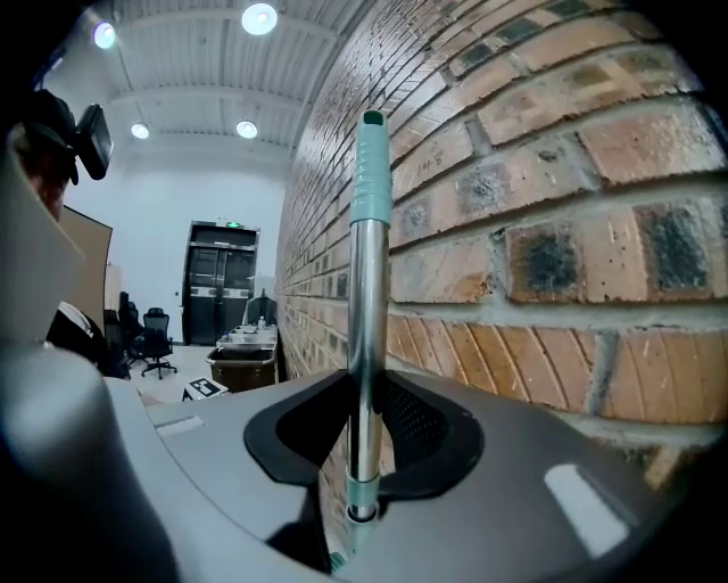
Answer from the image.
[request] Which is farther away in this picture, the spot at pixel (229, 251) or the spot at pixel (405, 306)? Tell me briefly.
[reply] The spot at pixel (229, 251), I'd say.
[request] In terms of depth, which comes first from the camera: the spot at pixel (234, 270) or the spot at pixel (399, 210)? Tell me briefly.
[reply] the spot at pixel (399, 210)
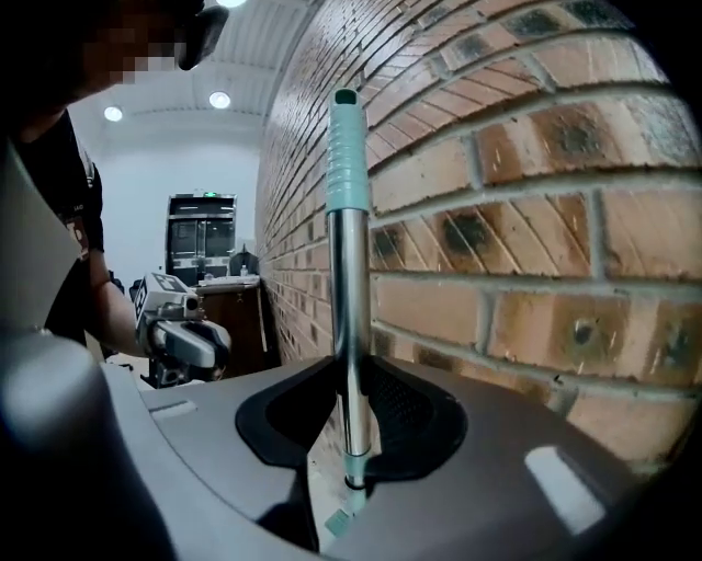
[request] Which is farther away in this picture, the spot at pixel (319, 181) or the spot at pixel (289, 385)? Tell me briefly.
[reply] The spot at pixel (319, 181), I'd say.
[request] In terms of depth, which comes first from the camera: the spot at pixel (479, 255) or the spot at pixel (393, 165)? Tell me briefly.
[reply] the spot at pixel (479, 255)
